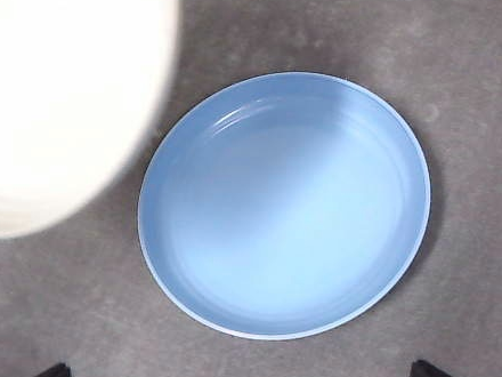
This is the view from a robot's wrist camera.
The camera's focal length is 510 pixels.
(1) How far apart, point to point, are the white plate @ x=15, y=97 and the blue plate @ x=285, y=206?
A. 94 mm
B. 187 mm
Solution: B
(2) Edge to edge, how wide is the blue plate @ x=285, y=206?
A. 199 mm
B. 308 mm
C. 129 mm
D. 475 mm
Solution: A
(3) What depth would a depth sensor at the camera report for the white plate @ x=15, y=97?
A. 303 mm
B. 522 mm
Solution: A
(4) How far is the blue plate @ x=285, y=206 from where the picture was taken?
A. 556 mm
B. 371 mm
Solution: B
